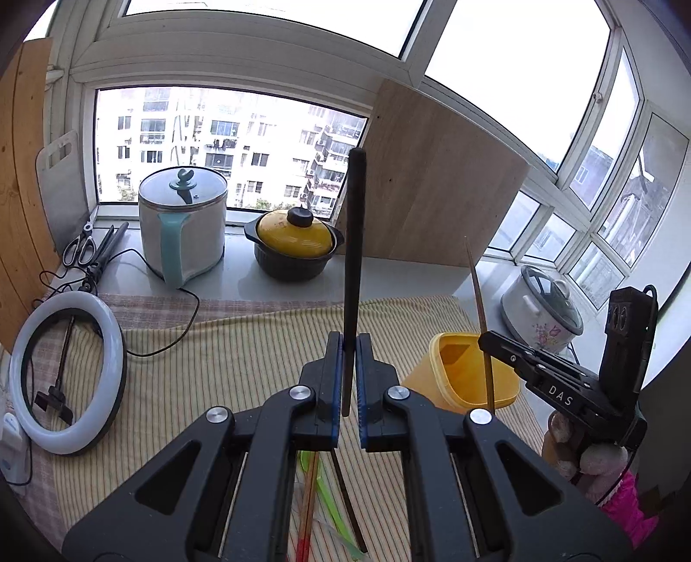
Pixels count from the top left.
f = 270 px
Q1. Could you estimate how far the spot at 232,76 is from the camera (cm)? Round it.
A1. Roughly 34 centimeters

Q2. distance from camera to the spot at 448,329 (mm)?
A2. Roughly 558 millimeters

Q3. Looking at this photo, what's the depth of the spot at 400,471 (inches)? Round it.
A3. Roughly 11 inches

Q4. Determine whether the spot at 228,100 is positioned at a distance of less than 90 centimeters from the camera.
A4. Yes

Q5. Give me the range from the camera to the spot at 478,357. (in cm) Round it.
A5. Roughly 37 centimeters

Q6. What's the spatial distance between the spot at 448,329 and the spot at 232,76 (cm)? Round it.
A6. Roughly 68 centimeters

